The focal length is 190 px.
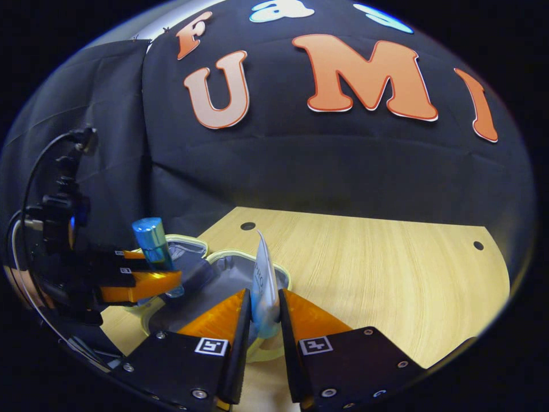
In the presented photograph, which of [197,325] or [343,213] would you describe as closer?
[197,325]

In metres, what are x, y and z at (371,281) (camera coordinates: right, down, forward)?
(0.222, 0.188, 0.341)

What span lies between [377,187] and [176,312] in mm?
619

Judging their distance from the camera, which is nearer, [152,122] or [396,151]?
[396,151]

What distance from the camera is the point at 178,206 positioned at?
2.433 feet

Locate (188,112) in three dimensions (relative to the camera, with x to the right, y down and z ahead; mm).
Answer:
(-305, -393, 536)

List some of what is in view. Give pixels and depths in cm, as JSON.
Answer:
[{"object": "white-and-blue squeeze tube", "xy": [265, 286], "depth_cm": 11.6}]

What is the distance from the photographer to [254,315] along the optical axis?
0.357ft

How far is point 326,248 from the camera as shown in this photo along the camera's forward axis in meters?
0.472

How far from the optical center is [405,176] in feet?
1.379

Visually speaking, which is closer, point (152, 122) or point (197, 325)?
point (197, 325)

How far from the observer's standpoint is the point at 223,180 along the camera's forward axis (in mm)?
671

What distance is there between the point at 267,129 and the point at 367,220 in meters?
0.454

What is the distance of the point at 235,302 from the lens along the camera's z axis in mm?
113

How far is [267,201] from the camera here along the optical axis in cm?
66.4

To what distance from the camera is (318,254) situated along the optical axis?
45.2 cm

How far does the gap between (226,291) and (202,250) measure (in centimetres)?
13.9

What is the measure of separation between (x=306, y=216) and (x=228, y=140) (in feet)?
1.295
